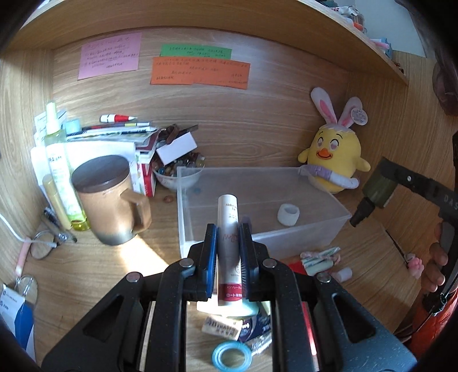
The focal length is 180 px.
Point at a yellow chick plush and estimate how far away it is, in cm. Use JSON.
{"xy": [333, 160], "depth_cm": 35.9}
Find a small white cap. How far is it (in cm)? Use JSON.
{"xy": [288, 215], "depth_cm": 29.4}
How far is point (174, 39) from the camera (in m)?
0.25
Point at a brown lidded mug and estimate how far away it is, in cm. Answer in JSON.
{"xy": [110, 200], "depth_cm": 17.9}
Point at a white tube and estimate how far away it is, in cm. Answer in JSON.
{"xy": [229, 249], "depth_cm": 10.7}
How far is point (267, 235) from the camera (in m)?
0.19
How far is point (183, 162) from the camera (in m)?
0.34
